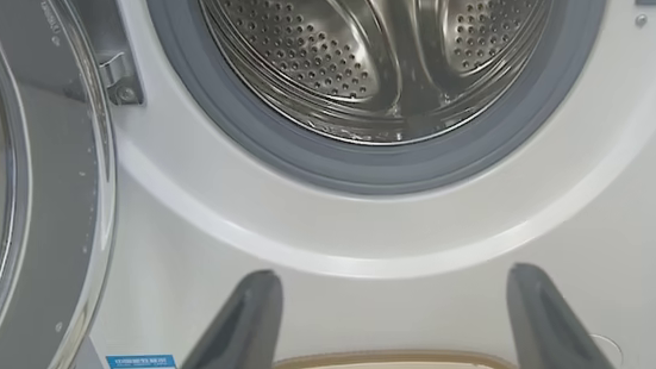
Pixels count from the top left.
3D dist the spot at pixel (x=572, y=230) to the spot at pixel (x=328, y=292): 0.224 metres
more remote of the spot at pixel (x=87, y=5) and the spot at pixel (x=595, y=154): the spot at pixel (x=595, y=154)
the spot at pixel (x=328, y=292) camera range: 0.545 metres
the spot at pixel (x=572, y=230) depth value: 0.497 metres
depth to the spot at pixel (x=453, y=188): 0.508 metres
depth of the spot at pixel (x=580, y=194): 0.486 metres
the spot at pixel (x=277, y=167) depth estimate: 0.501 metres
